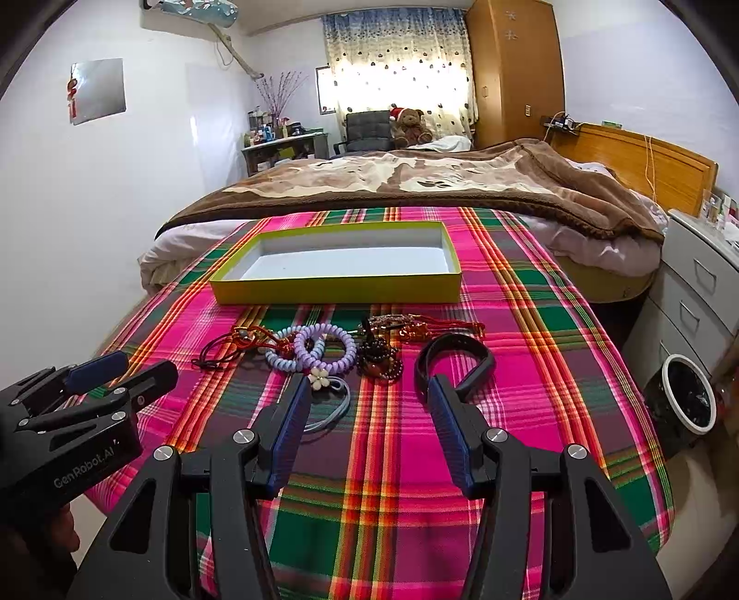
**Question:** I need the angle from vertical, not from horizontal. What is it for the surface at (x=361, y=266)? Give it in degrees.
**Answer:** 90°.

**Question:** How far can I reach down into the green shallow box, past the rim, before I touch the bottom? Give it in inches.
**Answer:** 1.2 inches.

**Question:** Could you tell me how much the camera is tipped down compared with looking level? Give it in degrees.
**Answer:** 35°.

